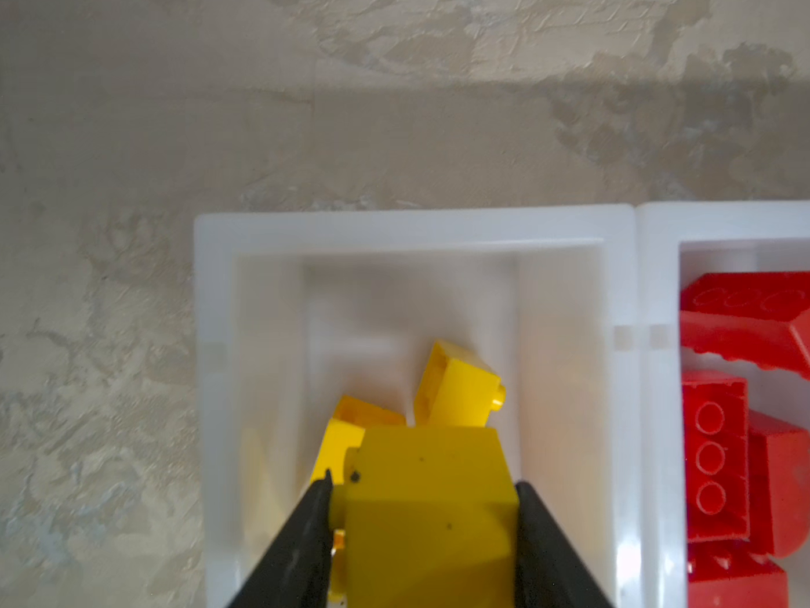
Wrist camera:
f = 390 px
How far does the hand need to go straight ahead to be even with the red lego located at 791,321?
a: 4.8 cm
b: 2.4 cm
-> a
gap between jaw tips and the yellow brick located at 431,498?
-> 1.6 cm
From the hand camera, give the red lego located at 791,321's vertical offset from the gripper centerline.
-> Up by 2.0 cm
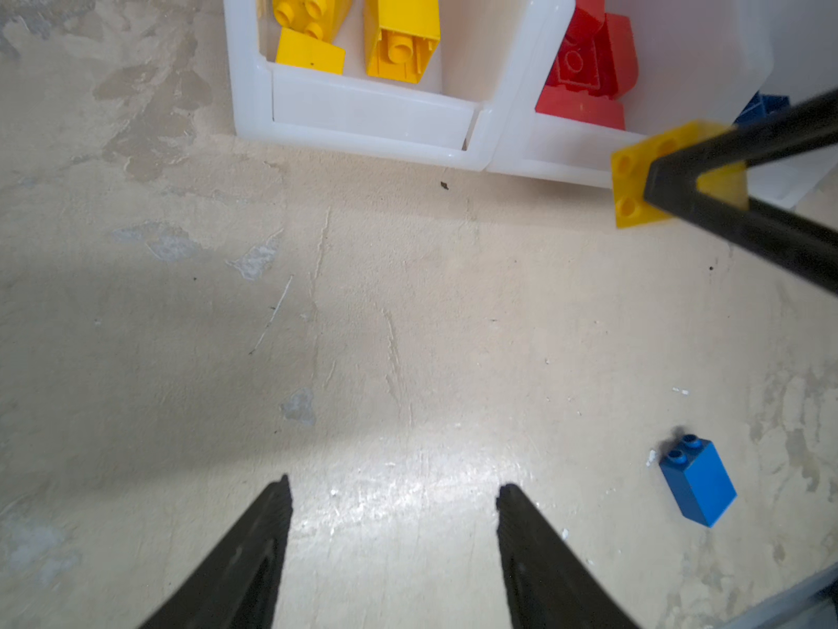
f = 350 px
How far does the hand need to go straight ahead to be even with the yellow brick located at 725,182?
a: 3.4 cm
b: 7.3 cm
-> b
gap between jaw tips and the blue lego located at 693,470?
a: 11.9 cm
b: 22.0 cm
-> b
From the hand camera, give the yellow brick located at 725,182's vertical offset from the gripper centerline.
a: down by 6.8 cm
b: up by 6.8 cm
-> b
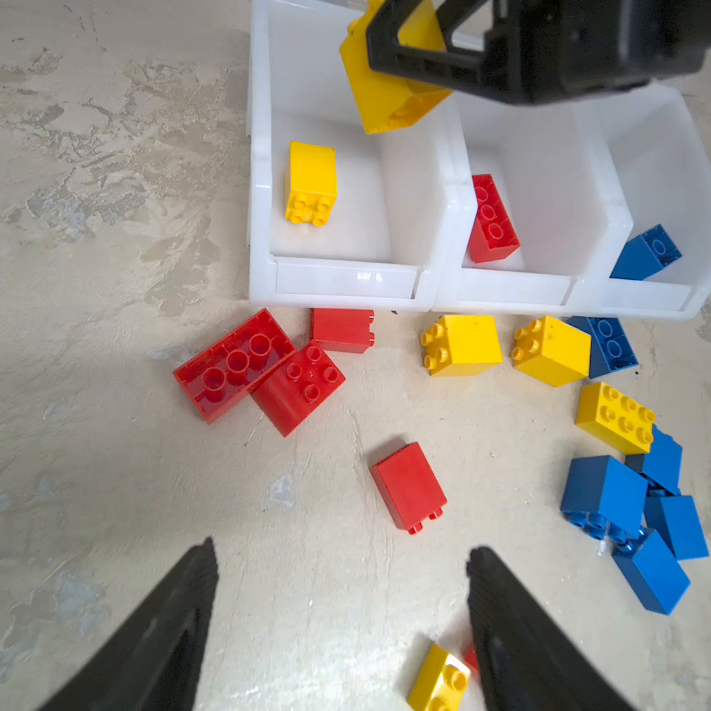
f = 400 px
How far does the hand need to go straight ahead to be even with the yellow brick located at 460,342?
a: 17.1 cm
b: 34.1 cm
-> a
gap between jaw tips and the blue brick located at 673,516?
a: 29.8 cm
b: 82.1 cm
c: 49.5 cm
d: 18.0 cm
-> a
